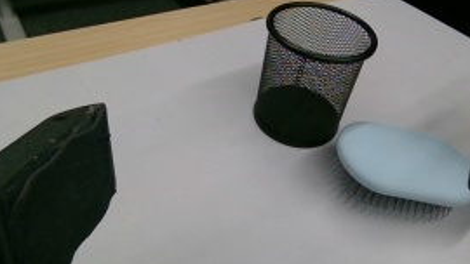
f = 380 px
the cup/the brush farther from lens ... cup
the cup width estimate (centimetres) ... 7.5
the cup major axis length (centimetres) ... 12.8
